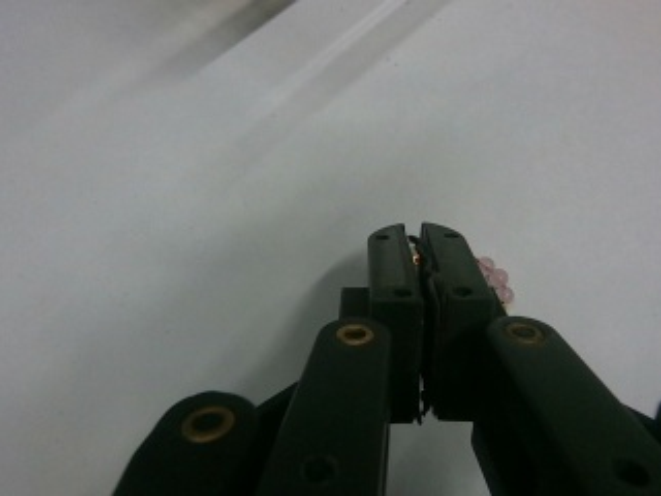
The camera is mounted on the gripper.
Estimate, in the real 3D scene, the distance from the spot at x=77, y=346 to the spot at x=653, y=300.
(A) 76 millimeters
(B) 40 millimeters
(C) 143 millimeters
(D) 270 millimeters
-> C
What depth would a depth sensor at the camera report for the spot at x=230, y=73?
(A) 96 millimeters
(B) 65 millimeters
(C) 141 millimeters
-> C
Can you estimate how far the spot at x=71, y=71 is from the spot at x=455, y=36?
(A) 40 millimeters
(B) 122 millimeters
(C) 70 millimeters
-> B
